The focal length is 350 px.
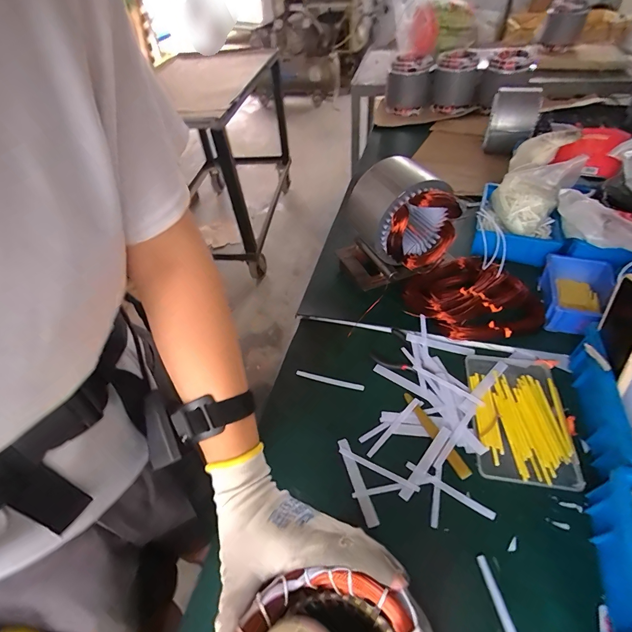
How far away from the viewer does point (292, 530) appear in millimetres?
266

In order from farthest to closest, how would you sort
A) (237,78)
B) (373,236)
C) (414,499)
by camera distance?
(237,78) → (373,236) → (414,499)

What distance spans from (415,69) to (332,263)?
902 mm

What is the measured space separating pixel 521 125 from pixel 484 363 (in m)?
0.74

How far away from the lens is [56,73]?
0.17 m

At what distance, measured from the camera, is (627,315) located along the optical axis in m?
0.54

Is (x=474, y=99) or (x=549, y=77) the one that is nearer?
(x=474, y=99)

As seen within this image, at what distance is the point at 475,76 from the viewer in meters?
1.17

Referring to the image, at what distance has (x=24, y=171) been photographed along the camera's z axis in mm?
164

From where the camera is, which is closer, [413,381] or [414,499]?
[414,499]

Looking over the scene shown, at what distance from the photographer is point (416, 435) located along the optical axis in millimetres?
480

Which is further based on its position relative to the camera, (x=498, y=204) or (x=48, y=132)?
(x=498, y=204)

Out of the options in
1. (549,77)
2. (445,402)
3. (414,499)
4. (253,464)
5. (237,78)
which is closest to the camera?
(253,464)

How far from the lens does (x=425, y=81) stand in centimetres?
120.1

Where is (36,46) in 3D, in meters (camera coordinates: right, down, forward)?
(-0.129, -0.124, 0.159)

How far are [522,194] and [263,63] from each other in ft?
5.14

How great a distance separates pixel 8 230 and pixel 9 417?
0.366 feet

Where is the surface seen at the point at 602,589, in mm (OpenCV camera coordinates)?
(297, 283, 357)

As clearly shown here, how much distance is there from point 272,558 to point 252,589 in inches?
0.94

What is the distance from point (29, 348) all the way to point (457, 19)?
5.532 ft

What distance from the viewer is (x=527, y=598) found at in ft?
1.17

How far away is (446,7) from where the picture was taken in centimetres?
131.9

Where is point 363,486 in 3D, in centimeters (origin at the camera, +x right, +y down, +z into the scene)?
(6.1, 21.6, 43.9)
